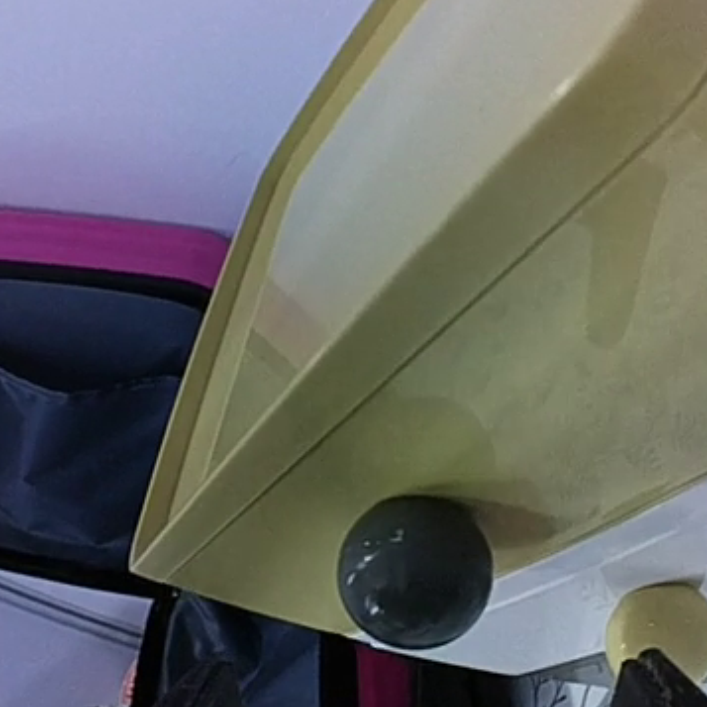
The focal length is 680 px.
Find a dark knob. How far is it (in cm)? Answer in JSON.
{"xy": [410, 571], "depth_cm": 10.8}
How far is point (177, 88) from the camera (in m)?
0.44
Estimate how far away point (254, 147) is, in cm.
47.7
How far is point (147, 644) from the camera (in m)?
0.59
